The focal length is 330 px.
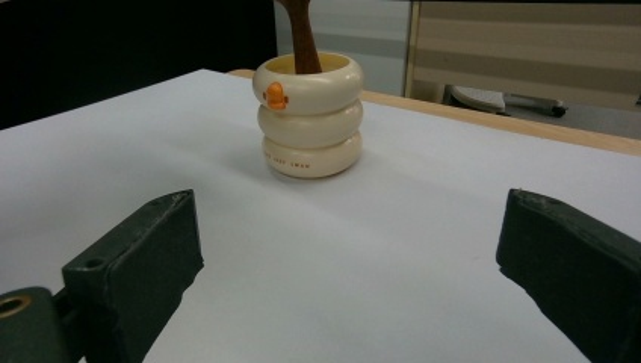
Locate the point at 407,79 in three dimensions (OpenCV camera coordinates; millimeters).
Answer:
(403, -468, 1508)

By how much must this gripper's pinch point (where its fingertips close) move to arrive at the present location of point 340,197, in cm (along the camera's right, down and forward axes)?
(1.0, 0.8, 18.1)

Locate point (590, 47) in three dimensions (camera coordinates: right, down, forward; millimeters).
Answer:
(898, -443, 1083)

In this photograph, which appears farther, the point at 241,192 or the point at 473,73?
the point at 473,73

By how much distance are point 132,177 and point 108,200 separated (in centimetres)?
3.9

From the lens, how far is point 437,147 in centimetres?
36.2

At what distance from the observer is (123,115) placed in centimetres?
48.0

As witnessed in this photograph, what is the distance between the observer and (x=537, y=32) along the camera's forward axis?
44.99 inches

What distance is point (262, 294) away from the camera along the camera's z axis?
21.2 cm

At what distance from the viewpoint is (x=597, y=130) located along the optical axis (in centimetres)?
164.4

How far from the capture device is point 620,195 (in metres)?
0.28

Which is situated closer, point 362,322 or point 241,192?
point 362,322

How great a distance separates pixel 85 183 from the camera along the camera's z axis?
1.082ft

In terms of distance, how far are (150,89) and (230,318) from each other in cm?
50.9

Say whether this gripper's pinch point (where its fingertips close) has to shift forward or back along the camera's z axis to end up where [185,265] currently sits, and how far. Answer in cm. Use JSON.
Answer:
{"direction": "back", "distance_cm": 3.2}

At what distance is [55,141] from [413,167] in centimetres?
44.0

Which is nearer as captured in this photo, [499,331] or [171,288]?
[171,288]

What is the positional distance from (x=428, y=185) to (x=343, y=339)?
0.559 feet

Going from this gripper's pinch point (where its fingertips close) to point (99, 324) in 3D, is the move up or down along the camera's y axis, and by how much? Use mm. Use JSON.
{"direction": "down", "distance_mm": 19}

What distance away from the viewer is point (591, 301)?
0.219ft

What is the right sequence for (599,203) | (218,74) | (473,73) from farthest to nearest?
(473,73), (218,74), (599,203)

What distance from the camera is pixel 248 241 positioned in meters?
0.25

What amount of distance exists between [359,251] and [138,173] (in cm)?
24.9

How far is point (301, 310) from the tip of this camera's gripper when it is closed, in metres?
0.12

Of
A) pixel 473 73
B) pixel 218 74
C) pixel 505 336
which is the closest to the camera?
pixel 505 336

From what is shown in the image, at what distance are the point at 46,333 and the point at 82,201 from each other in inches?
12.29

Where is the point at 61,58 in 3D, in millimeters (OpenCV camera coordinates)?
(-761, -362, 959)
